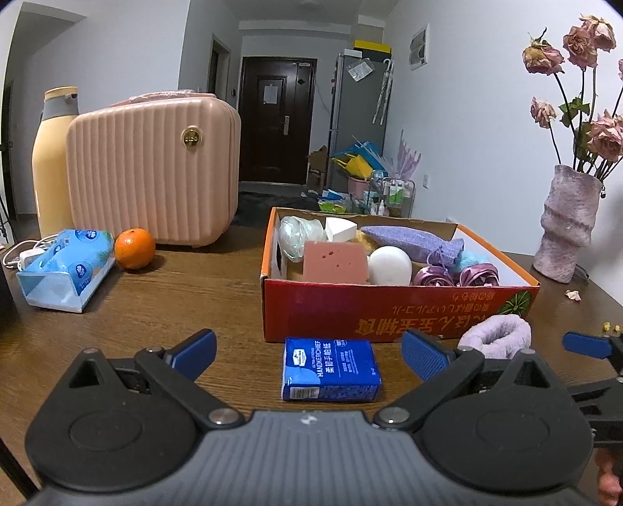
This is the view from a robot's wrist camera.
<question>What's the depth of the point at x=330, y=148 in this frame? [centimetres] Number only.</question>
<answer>279.6</answer>
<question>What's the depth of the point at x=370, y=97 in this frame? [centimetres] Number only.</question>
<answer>255.4</answer>
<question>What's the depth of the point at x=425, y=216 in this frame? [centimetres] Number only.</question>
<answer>172.4</answer>
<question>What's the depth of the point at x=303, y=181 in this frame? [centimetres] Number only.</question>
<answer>468.9</answer>
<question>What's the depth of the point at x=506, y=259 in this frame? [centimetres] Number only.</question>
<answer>34.3</answer>
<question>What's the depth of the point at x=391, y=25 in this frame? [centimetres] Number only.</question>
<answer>233.5</answer>
